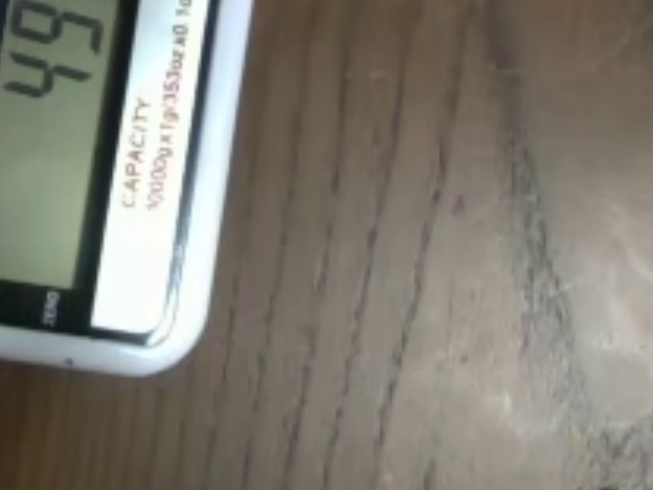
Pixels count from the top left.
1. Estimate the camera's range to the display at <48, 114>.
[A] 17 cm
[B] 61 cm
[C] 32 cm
[A]
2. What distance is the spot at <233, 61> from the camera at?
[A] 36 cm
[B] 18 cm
[B]
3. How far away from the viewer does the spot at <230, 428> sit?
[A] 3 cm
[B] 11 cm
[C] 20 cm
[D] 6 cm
[C]
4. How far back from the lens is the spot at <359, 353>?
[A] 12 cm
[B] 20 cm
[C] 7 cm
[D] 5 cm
[B]
